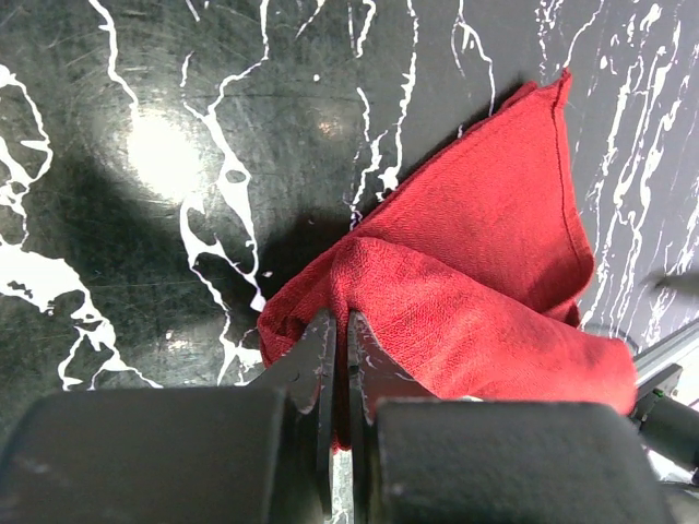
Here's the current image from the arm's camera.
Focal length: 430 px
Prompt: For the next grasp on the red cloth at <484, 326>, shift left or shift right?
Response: Right, as far as I can tell.

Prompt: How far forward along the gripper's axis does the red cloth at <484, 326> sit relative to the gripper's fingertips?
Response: Something like 1.7 cm.

